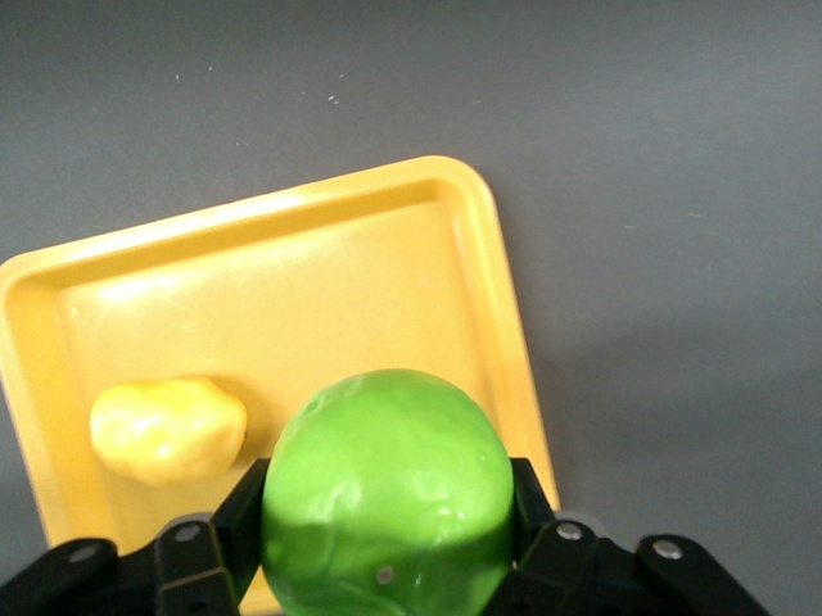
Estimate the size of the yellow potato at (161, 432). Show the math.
Physical span ≈ 8.5 cm
Edge pixels: (92, 437), (246, 427)
Span in pixels = √((246 - 92)² + (437 - 427)²) = 154 px
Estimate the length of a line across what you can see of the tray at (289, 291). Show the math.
Physical span ≈ 31.2 cm
Edge pixels: (17, 432), (519, 325)
Span in pixels = √((519 - 17)² + (432 - 325)²) = 513 px
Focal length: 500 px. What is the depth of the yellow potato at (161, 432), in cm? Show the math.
Distance = focal length · physical span / span in pixels = 500 · 8.5 / 154 = 27.6 cm
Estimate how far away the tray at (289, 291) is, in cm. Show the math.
Distance = focal length · physical span / span in pixels = 500 · 31.2 / 513 = 30.4 cm
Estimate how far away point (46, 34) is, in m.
0.321
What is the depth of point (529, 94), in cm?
32.2
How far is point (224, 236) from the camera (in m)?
0.311
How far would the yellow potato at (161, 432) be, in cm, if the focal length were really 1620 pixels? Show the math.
Distance = focal length · physical span / span in pixels = 1620 · 8.5 / 154 = 89.4 cm
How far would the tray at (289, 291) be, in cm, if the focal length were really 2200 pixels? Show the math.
Distance = focal length · physical span / span in pixels = 2200 · 31.2 / 513 = 133.8 cm
